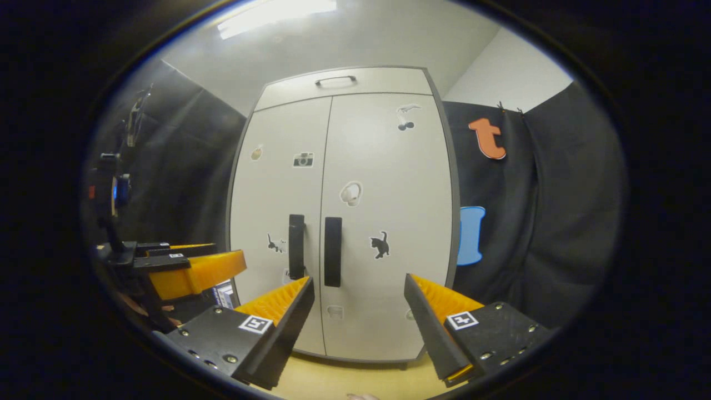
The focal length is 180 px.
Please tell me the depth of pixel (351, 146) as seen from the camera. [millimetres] Depth: 355 millimetres.
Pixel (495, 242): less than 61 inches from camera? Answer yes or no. Yes
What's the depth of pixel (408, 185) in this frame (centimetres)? 32.5 centimetres, roughly.
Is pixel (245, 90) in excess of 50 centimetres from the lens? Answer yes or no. Yes
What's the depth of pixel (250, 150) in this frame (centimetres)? Pixel (250, 150) sits about 39.4 centimetres away.
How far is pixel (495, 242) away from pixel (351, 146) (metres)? Roughly 0.842 metres in a straight line.
